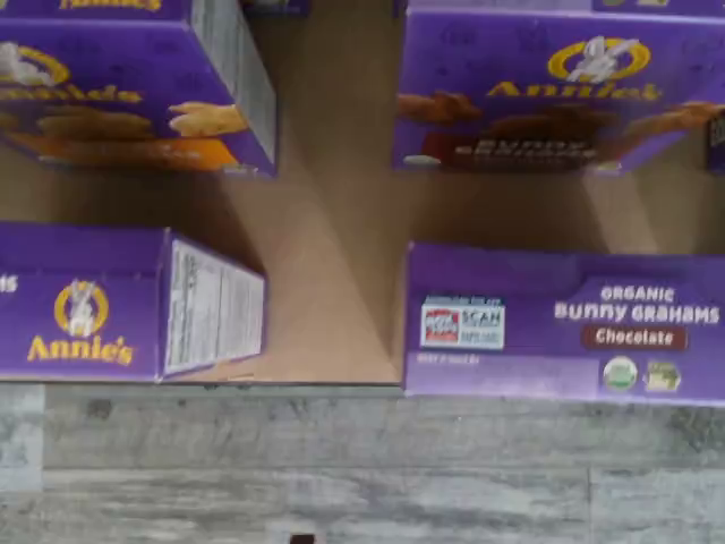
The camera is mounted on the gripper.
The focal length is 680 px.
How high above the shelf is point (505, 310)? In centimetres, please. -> 20.3 centimeters
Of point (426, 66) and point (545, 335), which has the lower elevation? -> point (426, 66)
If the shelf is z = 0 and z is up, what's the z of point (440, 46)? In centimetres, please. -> 17.5 centimeters
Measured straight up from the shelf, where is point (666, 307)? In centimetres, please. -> 20.5 centimeters
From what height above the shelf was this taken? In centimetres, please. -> 40.5 centimeters
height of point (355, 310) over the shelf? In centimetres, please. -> 0.0 centimeters
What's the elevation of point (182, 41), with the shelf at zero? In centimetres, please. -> 18.6 centimeters
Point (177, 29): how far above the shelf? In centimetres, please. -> 19.3 centimeters
